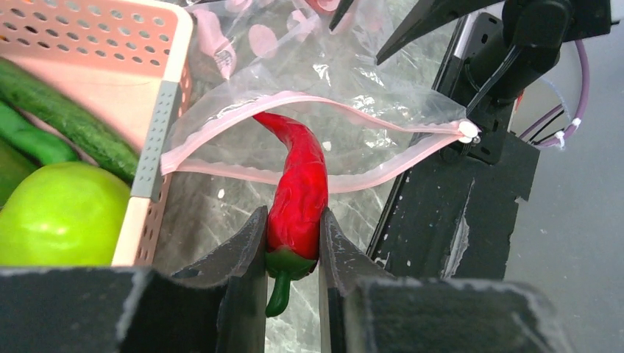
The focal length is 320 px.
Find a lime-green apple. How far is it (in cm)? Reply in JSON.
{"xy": [63, 211], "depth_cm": 17.4}
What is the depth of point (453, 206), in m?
0.301
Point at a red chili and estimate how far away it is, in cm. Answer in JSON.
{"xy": [302, 194], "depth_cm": 13.3}
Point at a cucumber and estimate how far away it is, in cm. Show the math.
Pixel: (26, 93)
Opposite edges: (58, 131), (76, 104)
Apparent span = √((76 − 58)² + (131 − 104)²) = 32 px
Real span ≈ 2.5 cm
Distance from the camera = focal length × real span ÷ apparent span = 320 × 2.5 ÷ 32 = 25.0 cm
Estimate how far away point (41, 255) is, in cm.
16.9
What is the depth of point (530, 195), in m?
0.319
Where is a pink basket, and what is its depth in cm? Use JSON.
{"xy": [102, 47], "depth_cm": 26.3}
